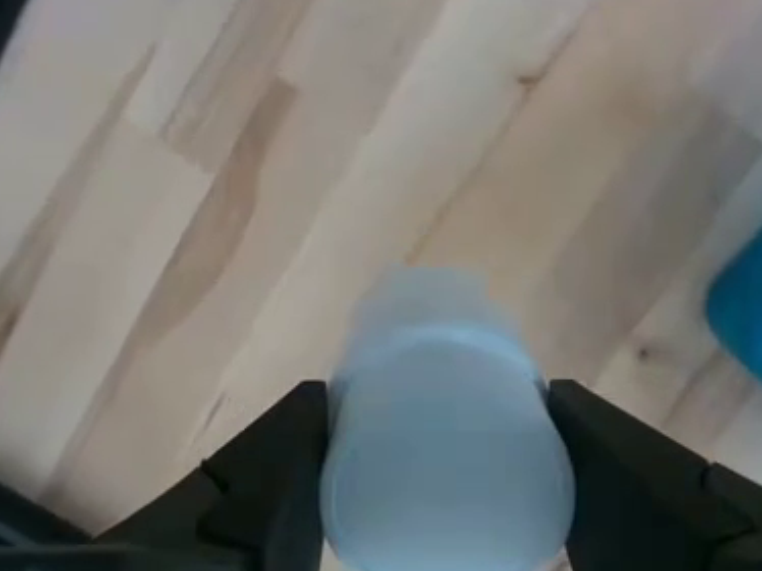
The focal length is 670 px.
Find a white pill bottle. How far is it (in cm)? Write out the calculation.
Location: (445, 459)
Opposite edges: (329, 439), (561, 439)
Apparent size = 561 - 329 = 232 px
True size ≈ 3.1 cm
Depth = focal length · true size / apparent size = 670 · 3.1 / 232 = 9.0 cm
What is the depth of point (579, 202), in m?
0.262
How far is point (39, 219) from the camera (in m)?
0.275
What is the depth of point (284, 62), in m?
0.257
